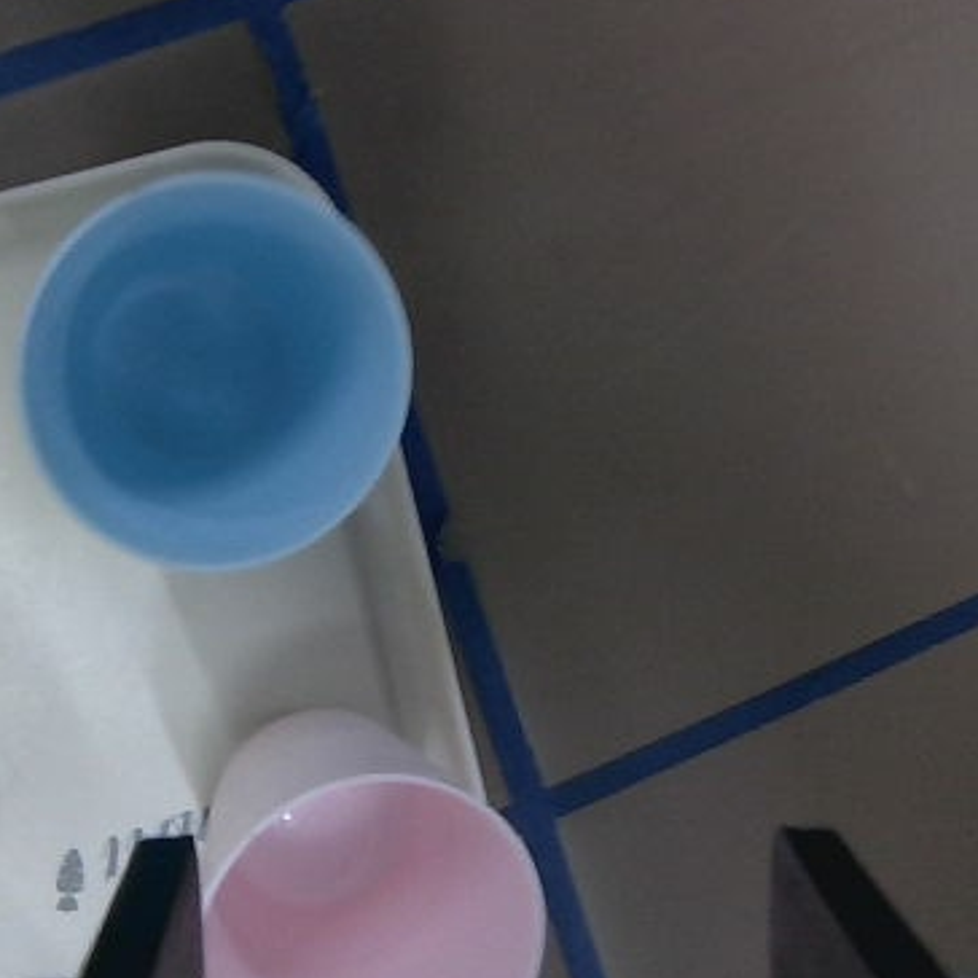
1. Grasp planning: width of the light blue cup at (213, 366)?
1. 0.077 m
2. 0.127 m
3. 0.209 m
1
